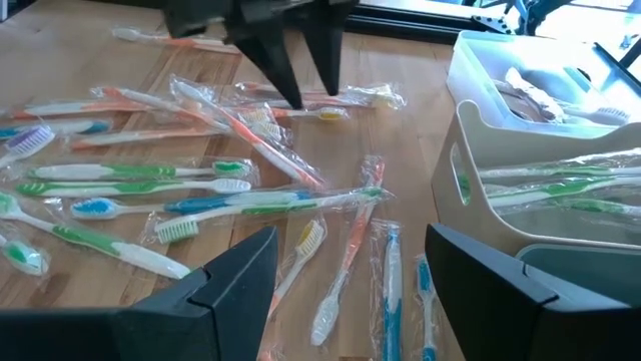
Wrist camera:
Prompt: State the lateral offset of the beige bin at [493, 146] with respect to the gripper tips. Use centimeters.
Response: right: 14.4 cm

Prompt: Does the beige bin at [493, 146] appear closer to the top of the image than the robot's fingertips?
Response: yes

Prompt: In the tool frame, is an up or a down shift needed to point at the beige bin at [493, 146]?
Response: down

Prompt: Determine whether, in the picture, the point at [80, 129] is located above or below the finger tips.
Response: above

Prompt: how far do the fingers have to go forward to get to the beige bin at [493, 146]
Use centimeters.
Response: around 20.0 cm

